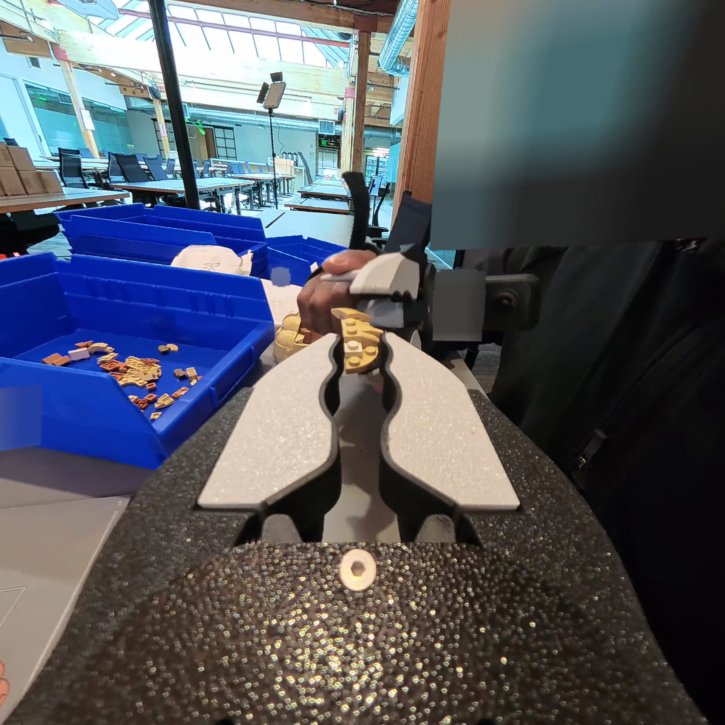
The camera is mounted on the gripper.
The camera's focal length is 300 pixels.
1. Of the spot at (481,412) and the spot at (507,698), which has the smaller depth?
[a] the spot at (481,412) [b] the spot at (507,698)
[b] the spot at (507,698)
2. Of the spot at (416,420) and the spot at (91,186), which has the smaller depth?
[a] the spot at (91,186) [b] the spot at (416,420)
[b] the spot at (416,420)
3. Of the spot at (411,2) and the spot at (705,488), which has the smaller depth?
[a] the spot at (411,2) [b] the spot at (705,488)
[b] the spot at (705,488)
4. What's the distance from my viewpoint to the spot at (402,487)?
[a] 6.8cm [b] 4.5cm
[a] 6.8cm
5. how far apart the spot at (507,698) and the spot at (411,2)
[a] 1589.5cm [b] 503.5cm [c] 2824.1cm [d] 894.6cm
[b] 503.5cm
